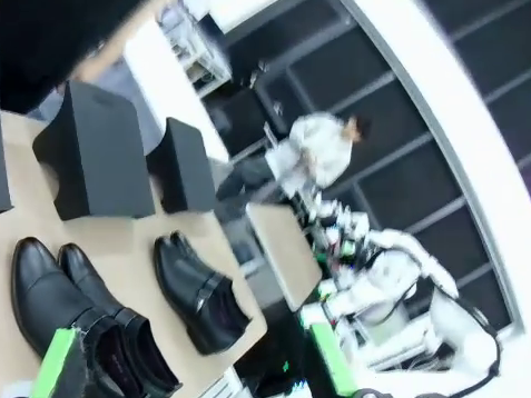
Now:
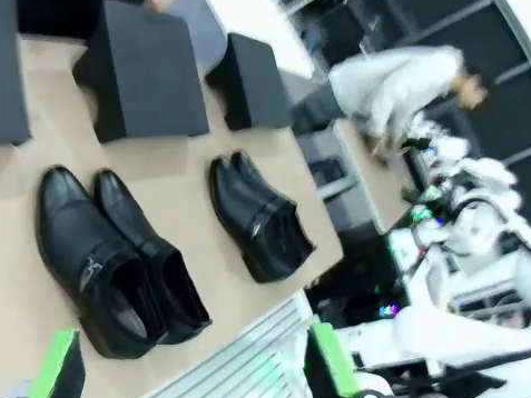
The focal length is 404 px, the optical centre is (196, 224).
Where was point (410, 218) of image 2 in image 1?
[318, 294]
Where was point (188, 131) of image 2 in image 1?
[136, 211]
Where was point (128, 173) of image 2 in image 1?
[88, 249]
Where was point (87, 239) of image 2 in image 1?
[67, 309]
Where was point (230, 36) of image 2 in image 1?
[168, 119]
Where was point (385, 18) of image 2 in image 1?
[289, 103]
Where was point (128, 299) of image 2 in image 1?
[103, 367]
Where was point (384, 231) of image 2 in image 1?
[296, 307]
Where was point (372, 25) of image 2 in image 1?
[276, 108]
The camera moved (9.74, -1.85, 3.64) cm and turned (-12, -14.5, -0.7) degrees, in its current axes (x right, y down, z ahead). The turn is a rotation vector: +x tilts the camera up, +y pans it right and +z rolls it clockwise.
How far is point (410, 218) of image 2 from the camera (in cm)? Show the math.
Match in image 1: (318, 294)
Lens distortion: too large to triangulate
Depth by eye ≈ 215.5 cm
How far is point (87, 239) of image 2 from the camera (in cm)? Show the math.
Match in image 1: (67, 309)
Lens distortion: too large to triangulate
Depth by eye ≈ 47.5 cm
